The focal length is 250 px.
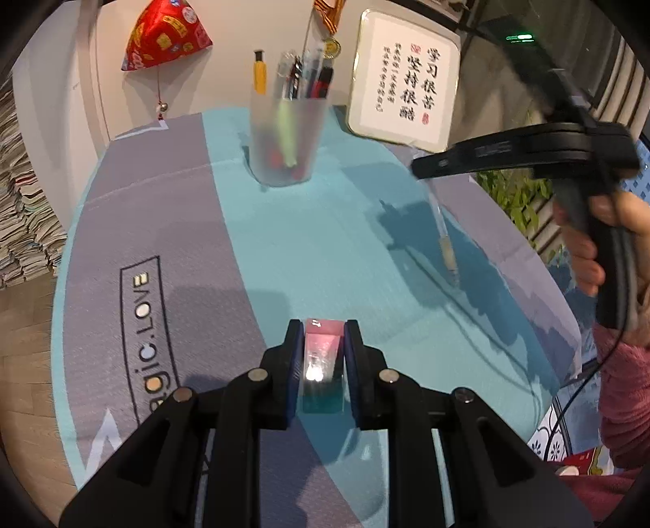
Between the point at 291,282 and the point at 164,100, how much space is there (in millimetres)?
597

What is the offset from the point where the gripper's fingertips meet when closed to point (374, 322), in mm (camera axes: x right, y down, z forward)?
(35, 7, 46)

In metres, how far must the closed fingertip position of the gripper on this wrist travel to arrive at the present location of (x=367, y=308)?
0.060

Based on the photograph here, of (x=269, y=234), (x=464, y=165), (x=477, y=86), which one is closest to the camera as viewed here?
(x=464, y=165)

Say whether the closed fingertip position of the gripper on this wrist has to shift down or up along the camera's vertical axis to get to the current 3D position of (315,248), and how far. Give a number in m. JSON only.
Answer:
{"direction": "up", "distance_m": 0.048}

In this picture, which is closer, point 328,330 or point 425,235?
point 328,330

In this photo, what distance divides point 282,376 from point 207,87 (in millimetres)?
653

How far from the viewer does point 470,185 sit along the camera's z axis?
35.1 centimetres

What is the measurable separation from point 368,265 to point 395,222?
0.230 ft

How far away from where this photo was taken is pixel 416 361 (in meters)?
0.163

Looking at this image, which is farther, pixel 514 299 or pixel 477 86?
pixel 477 86

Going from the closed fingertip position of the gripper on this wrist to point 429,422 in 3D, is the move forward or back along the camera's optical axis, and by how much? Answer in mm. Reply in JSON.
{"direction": "back", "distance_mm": 76}

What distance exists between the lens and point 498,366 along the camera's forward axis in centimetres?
16.9

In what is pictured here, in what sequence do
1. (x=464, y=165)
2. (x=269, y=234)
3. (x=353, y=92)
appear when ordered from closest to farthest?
(x=464, y=165) → (x=269, y=234) → (x=353, y=92)

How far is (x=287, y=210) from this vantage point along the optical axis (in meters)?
0.227

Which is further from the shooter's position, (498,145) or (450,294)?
(450,294)

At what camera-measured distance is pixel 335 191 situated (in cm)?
25.7

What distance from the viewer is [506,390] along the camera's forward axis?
15.6cm

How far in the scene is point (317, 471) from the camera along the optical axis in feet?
0.355

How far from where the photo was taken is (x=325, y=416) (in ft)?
0.428

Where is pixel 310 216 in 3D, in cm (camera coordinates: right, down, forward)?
(-1.5, -4.5, 22.7)

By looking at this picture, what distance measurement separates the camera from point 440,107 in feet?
1.117

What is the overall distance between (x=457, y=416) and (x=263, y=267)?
0.161 meters

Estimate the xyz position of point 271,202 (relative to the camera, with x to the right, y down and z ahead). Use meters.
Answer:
(-0.052, -0.059, 0.229)

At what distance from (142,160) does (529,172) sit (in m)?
0.882

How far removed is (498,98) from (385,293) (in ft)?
2.807

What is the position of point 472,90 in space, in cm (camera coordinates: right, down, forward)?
(53.8, -64.2, 63.0)
